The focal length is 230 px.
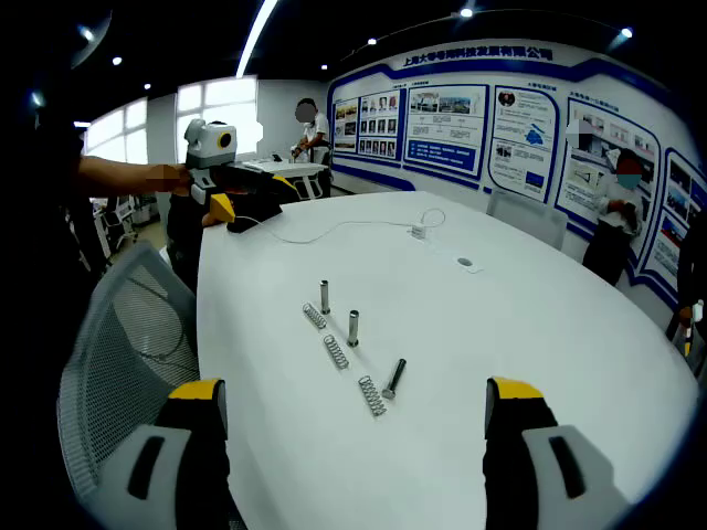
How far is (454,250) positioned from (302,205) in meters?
0.611

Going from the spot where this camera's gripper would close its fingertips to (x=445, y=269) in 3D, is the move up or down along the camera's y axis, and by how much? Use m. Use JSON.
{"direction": "up", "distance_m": 0.070}

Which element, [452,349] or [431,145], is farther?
[431,145]

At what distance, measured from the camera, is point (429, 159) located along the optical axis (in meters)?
2.488

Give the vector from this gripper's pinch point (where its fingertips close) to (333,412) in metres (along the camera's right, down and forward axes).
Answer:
(-0.032, 0.095, 0.103)

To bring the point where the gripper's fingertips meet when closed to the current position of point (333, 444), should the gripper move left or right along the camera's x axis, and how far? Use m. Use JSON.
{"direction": "left", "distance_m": 0.029}

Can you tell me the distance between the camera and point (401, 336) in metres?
0.337

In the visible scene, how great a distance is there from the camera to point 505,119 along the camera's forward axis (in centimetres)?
148.7

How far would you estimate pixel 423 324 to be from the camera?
360mm

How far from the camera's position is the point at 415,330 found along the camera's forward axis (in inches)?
13.66

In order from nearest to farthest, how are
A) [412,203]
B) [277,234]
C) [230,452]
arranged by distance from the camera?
[230,452], [277,234], [412,203]

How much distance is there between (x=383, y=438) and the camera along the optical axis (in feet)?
0.662

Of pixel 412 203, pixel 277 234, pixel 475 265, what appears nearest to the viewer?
pixel 475 265

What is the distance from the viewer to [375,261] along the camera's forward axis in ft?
1.740

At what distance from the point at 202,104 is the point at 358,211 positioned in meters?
4.637

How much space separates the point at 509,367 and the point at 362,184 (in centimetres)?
399.6

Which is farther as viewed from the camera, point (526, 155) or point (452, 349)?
point (526, 155)

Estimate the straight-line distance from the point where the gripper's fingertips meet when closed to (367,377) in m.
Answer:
0.161

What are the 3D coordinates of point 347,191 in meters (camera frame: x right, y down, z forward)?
(-0.199, -1.618, 4.405)

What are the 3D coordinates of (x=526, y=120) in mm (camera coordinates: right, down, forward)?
(1495, -1353, 1312)

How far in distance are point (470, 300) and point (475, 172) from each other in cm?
218.5

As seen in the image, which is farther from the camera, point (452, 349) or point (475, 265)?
point (475, 265)

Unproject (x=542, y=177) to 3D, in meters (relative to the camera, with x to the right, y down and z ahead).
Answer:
(1.603, -0.833, 1.409)

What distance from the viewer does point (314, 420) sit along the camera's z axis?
0.218m

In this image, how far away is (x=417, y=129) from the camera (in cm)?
245.2

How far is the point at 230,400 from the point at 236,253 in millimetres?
409

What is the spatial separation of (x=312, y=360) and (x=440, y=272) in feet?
1.136
